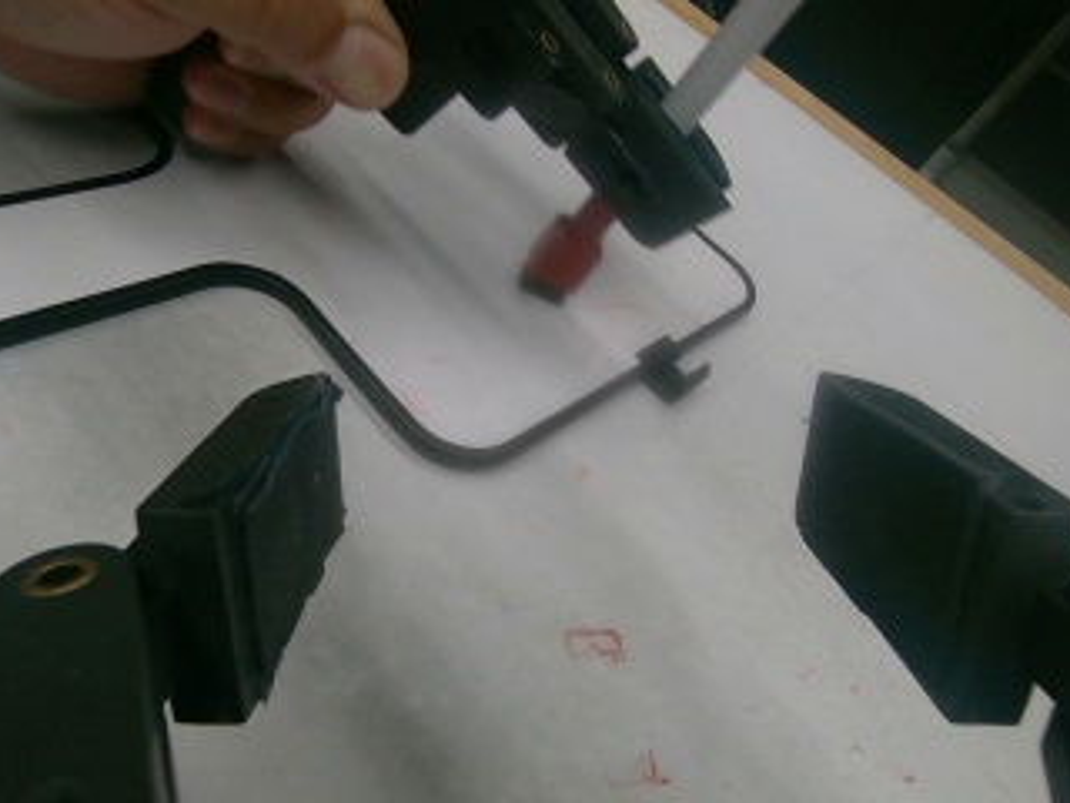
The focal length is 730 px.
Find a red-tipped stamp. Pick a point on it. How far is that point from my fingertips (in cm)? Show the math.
Where the fingertips would meet: at (571, 443), depth ≈ 11.2 cm
Red-tipped stamp: at (566, 259), depth ≈ 20.8 cm
Ahead = object depth - fingertip depth = 20.8 - 11.2 = 9.6 cm
Right of the fingertips ≈ 0.6 cm
Down from the fingertips ≈ -4.7 cm
Straight-line distance = √(ahead² + right² + down²) = √(9.6² + 0.6² + (-4.7)²) = 10.7 cm
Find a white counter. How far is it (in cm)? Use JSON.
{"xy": [509, 737], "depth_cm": 14.2}
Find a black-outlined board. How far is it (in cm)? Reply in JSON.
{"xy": [359, 359], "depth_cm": 18.3}
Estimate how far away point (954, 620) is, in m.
0.074
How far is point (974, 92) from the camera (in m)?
1.390
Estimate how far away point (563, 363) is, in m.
0.208
